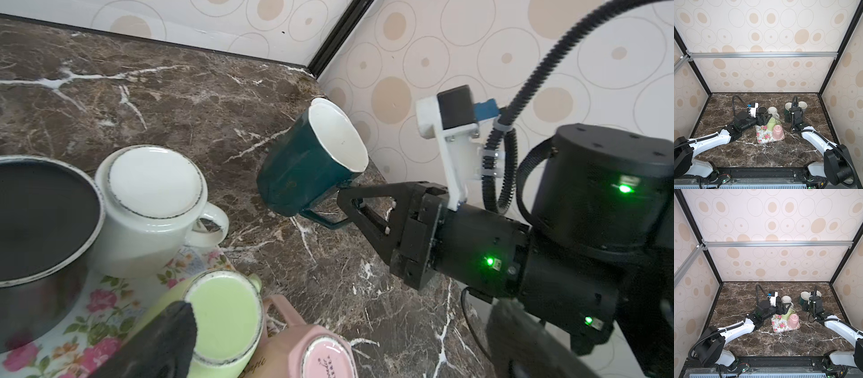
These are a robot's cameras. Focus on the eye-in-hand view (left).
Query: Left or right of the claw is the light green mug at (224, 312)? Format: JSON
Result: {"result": "left"}
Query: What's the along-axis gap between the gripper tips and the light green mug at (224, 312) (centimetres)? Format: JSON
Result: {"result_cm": 6.8}
